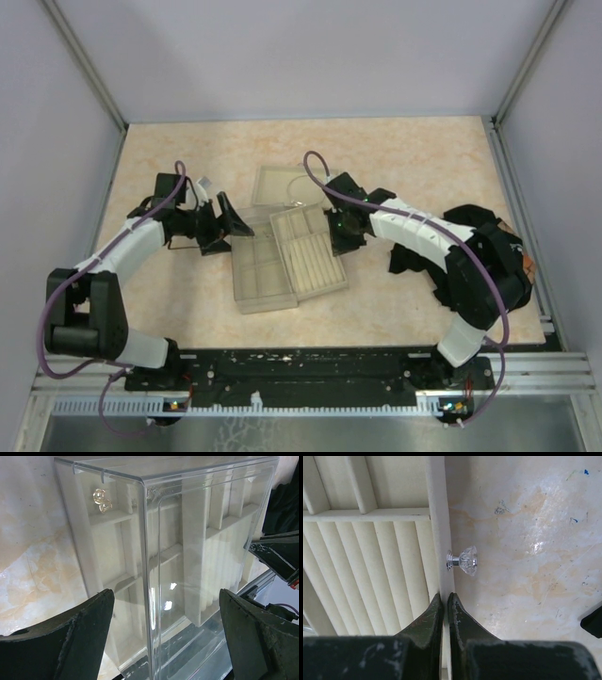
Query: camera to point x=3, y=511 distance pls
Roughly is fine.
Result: 14 centimetres from the camera.
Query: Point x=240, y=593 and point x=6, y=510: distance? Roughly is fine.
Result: Straight line: 59 centimetres.
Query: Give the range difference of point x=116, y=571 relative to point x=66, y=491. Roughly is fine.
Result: 6 centimetres farther.
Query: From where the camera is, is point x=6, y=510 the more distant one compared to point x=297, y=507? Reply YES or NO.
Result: NO
